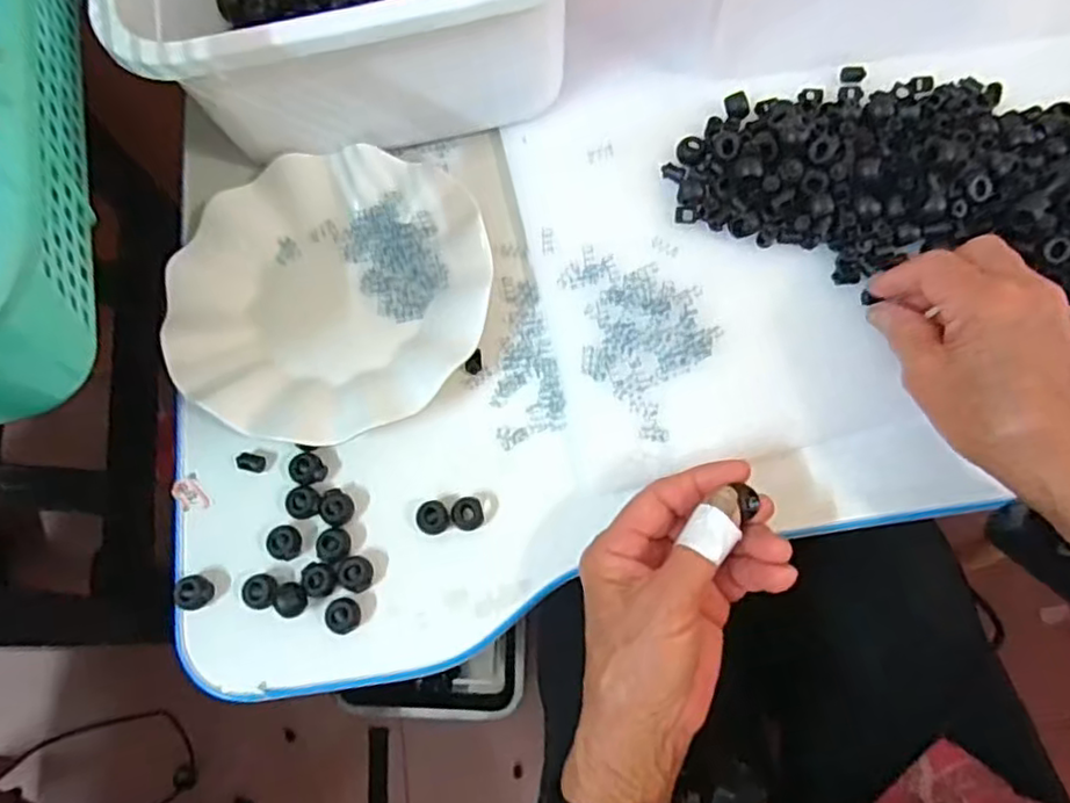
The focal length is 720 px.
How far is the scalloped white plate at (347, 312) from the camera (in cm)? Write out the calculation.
Edge pixels: (165, 286), (492, 286)
Actual size: about 18.8 cm
Size in the image = 492 - 165 = 327 px
Distance = focal length * actual size / size in the image = 720 * 18.8 / 327 = 41.4 cm
